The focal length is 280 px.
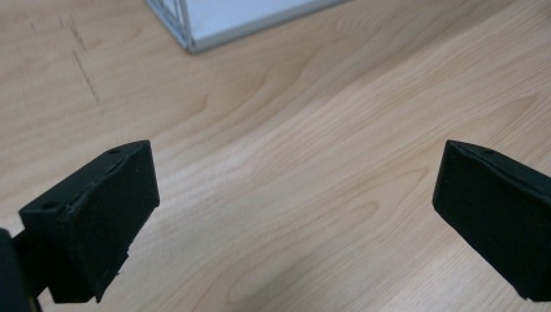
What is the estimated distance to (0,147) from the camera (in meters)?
0.18

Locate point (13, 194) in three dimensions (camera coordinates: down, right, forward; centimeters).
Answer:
(2.3, -15.5, 16.6)

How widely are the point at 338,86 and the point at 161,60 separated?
14.9cm

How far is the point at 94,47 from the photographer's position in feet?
0.76

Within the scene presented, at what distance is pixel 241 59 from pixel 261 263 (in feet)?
0.55

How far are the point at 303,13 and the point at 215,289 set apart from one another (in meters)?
0.26

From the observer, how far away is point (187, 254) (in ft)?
0.52

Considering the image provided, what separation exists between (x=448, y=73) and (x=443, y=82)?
0.02 meters

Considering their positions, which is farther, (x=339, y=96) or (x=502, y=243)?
(x=339, y=96)

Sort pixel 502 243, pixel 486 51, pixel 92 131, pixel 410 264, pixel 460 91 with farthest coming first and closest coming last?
pixel 486 51
pixel 460 91
pixel 92 131
pixel 410 264
pixel 502 243

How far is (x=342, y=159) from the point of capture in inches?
7.95

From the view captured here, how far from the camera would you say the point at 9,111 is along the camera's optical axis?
194 mm

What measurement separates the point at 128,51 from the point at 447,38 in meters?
0.31

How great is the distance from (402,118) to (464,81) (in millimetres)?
89

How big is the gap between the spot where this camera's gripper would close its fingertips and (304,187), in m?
0.08

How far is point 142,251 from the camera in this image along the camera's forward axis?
0.515 feet

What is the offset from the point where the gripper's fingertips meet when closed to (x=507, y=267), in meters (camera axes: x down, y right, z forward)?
(0.025, 0.047, -0.043)

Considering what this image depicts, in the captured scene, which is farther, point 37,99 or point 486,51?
point 486,51

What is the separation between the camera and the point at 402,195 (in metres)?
0.19

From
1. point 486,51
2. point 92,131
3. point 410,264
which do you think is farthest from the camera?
point 486,51

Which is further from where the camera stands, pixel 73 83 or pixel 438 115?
pixel 438 115

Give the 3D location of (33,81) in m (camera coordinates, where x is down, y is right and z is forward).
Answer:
(-0.056, -0.181, 0.208)

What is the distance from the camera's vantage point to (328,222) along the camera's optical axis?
0.18m

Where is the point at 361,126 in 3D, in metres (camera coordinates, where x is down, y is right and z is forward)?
(-0.023, 0.067, 0.219)

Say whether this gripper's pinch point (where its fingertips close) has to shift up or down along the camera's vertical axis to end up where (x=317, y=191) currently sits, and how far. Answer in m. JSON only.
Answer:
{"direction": "down", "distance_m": 0.021}

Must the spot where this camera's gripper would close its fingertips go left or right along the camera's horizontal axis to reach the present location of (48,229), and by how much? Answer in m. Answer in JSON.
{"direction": "left", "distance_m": 0.055}

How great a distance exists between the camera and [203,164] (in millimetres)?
188
